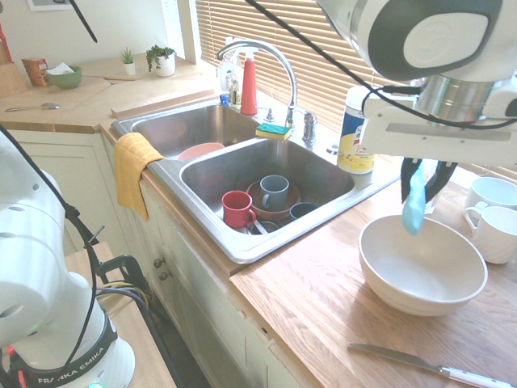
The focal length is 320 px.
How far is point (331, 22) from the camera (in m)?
0.39
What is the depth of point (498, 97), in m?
0.33
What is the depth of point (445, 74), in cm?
33.8
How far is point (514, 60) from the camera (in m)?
0.31
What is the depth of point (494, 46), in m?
0.30
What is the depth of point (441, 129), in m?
0.39
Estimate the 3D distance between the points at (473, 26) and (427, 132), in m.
0.15
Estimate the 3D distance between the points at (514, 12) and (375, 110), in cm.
15.5
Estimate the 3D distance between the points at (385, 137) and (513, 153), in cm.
14.8
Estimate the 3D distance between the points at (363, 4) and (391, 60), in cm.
6.1
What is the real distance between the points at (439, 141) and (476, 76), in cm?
10.0
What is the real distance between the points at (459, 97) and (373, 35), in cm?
12.9
